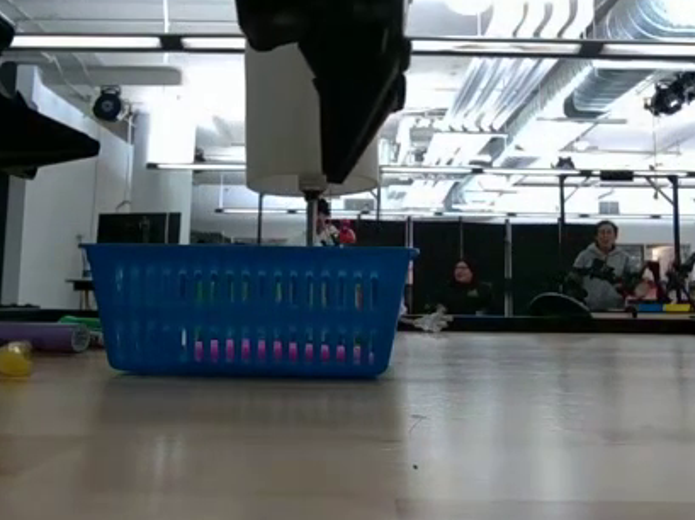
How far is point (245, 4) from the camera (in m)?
0.346
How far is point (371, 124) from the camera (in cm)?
37.0
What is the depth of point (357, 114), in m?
0.335
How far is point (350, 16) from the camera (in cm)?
30.7
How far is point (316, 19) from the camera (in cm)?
35.2
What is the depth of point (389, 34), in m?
0.333
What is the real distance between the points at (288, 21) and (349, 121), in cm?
8.7
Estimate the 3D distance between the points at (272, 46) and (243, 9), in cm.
4.6
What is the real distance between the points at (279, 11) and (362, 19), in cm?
5.8
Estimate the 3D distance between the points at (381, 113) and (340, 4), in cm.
8.9
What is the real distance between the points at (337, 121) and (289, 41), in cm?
9.2
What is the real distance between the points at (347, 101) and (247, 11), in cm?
8.6
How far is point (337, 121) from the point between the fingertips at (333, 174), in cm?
3.5
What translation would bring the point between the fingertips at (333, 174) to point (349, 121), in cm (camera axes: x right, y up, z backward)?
1.0, 2.9, 2.0
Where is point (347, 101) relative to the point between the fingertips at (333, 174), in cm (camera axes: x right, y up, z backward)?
0.9, 4.2, 2.0
